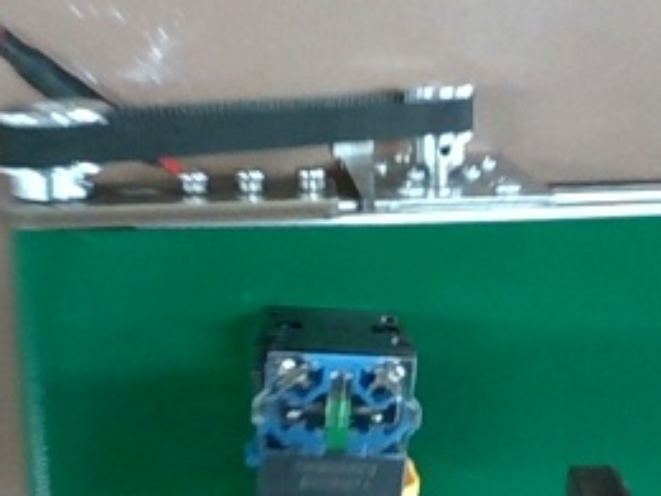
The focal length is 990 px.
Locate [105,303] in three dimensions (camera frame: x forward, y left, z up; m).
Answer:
(0.240, 0.054, -0.013)

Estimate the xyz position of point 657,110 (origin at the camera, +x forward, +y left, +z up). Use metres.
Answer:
(0.309, -0.104, 0.044)

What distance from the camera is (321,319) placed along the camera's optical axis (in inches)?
9.54

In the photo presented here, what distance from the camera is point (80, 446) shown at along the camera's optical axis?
0.250 metres

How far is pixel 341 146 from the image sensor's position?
0.255 meters

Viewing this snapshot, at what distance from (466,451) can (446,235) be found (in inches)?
2.26

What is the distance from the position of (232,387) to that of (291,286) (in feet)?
0.097

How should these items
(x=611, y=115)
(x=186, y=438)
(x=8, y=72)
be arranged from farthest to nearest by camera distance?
(x=611, y=115) > (x=8, y=72) > (x=186, y=438)

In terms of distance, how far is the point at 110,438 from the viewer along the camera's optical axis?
0.821ft

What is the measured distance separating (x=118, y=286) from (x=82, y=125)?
3.9cm

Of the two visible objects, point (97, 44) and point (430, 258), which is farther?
point (97, 44)

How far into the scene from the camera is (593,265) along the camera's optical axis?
0.811 ft

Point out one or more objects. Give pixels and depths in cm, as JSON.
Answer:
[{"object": "green button", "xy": [329, 476], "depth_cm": 22.8}]

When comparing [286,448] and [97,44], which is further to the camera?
[97,44]

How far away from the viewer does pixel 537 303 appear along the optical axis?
0.816 feet

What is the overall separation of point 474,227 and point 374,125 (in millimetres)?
38

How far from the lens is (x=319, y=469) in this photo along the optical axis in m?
0.228

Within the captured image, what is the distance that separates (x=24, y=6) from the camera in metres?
0.282
